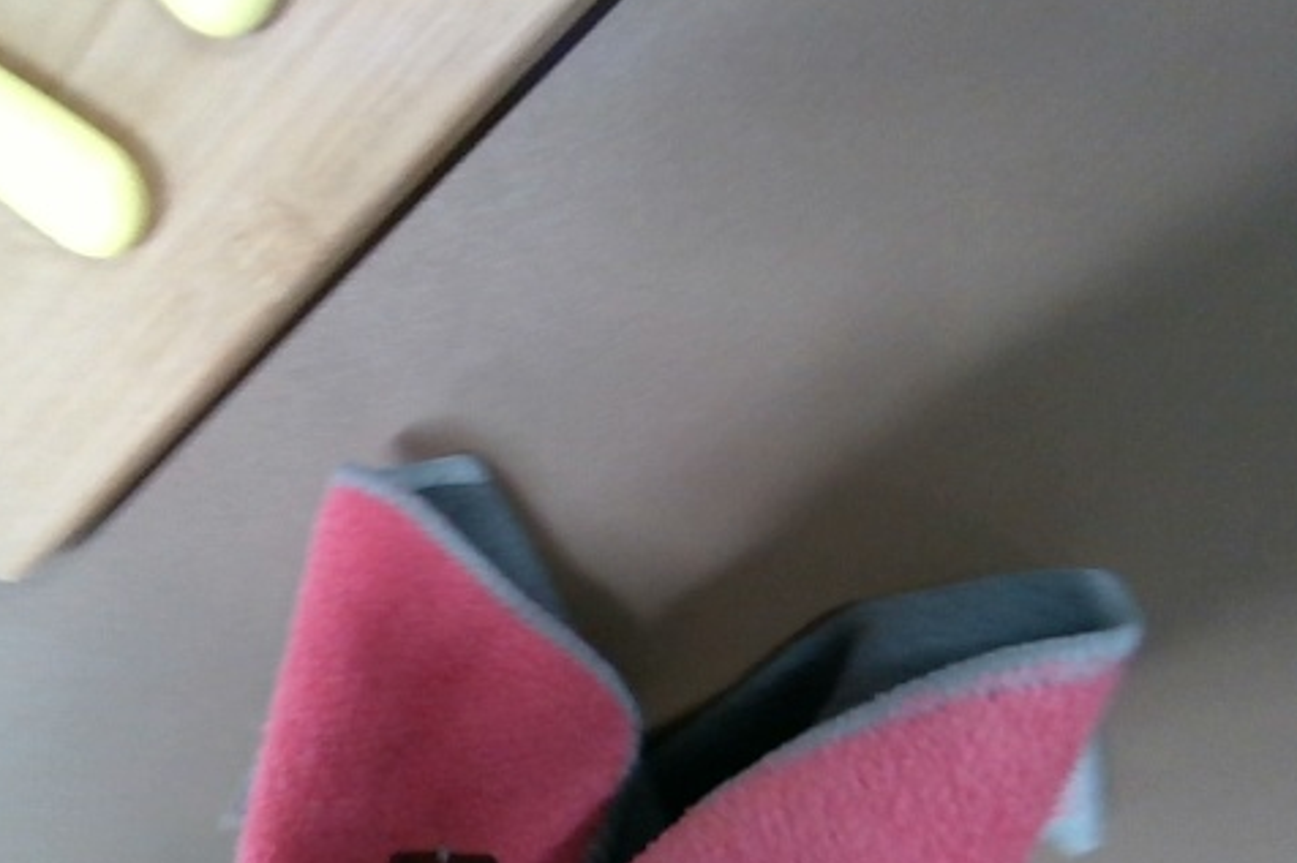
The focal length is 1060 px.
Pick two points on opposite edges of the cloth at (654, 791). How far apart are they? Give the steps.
Physical size ≈ 12.2 cm
Opposite edges: (268, 722), (1026, 859)
Size in the image = √((1026 − 268)² + (859 − 722)²) = 770 px
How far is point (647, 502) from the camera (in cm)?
20.6
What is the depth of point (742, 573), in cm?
20.7
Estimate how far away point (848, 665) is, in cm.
20.2
